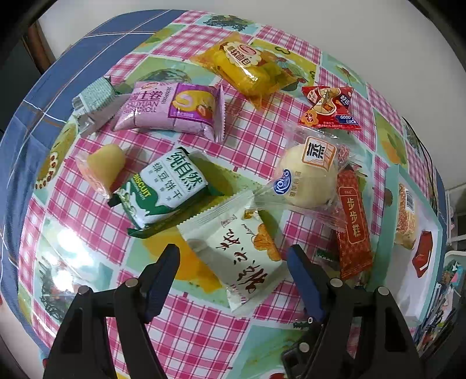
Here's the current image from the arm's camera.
Prompt: Taking min over x of the image's centre point and the red pouch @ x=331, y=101, which would be picked, the object or the centre?
Response: the centre

Prompt: If this picture were projected onto a screen, which side would the red pouch be on for the audience in front: right or left?
Response: right

